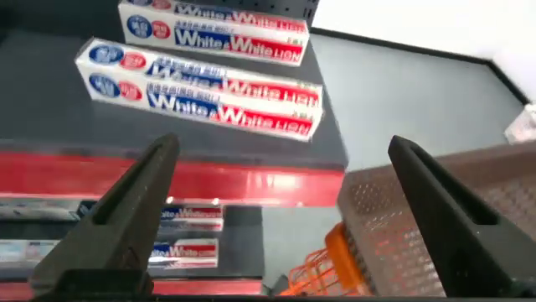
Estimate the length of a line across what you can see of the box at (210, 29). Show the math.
True span ≈ 21.1 cm
Edge pixels: (120, 17), (306, 43)
Span in the image = √((306 - 120)² + (43 - 17)²) = 188 px
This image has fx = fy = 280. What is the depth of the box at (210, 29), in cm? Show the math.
Depth = focal length · true span / span in the image = 280 · 21.1 / 188 = 31.4 cm
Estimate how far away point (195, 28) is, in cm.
31.0
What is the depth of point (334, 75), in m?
1.864
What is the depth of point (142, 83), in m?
0.238
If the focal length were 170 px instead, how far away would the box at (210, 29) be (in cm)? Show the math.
Depth = focal length · true span / span in the image = 170 · 21.1 / 188 = 19.1 cm
